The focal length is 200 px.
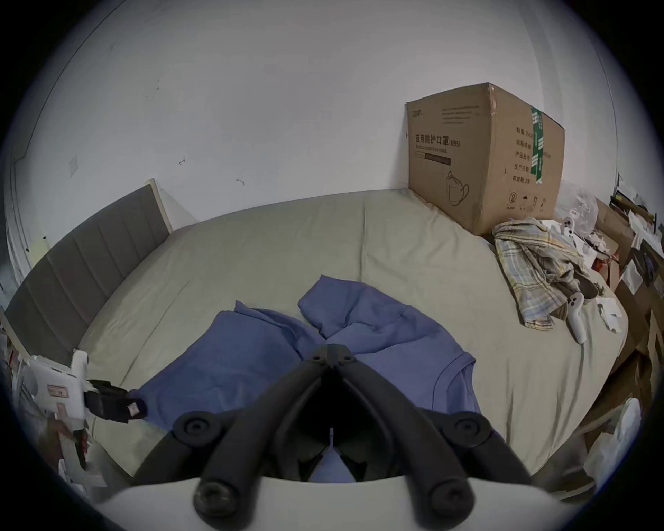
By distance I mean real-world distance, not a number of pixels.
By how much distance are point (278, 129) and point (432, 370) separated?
42.54 inches

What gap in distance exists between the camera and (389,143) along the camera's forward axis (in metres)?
0.877

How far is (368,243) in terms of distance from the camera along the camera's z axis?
1.761ft

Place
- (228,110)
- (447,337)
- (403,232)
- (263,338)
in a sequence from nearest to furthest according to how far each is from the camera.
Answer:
(447,337) < (263,338) < (403,232) < (228,110)

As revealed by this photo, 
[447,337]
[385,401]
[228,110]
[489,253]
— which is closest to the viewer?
[385,401]

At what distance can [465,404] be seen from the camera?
0.177 m

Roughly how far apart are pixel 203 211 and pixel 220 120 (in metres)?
0.539

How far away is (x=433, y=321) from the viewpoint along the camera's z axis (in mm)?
293

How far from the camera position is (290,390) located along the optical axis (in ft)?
0.220

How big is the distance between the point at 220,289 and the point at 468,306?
0.560 meters

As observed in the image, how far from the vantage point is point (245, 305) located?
38.2cm

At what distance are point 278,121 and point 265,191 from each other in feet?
1.258

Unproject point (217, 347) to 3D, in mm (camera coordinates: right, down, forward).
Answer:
(-204, 146, 293)

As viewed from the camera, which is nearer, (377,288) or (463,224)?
(377,288)

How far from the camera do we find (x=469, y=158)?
18.83 inches

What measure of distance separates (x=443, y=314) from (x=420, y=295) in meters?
0.061

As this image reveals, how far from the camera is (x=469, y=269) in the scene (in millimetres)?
400

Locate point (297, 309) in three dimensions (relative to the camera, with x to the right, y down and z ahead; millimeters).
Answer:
(-65, 84, 367)

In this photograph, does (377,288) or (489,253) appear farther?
(489,253)

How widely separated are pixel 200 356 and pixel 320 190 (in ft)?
3.076

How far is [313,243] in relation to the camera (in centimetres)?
57.6

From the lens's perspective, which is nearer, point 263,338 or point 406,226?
point 263,338

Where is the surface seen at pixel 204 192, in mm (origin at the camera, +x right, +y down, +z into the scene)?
(-737, -423, 929)
